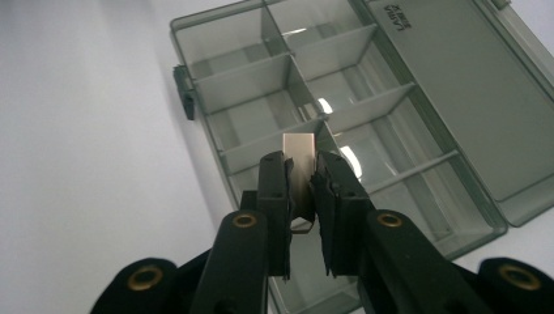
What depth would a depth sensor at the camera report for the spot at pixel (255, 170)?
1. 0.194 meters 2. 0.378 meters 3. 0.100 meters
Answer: 1. 0.194 meters
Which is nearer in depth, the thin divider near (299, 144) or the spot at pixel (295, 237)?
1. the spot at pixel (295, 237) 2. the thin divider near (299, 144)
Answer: 2. the thin divider near (299, 144)
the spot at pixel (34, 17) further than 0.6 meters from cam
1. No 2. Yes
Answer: 1. No
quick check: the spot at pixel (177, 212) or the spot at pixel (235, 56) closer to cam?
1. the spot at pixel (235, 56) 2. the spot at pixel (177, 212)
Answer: 2. the spot at pixel (177, 212)
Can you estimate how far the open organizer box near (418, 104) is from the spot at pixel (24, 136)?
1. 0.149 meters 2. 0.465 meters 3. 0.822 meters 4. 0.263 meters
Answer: 4. 0.263 meters
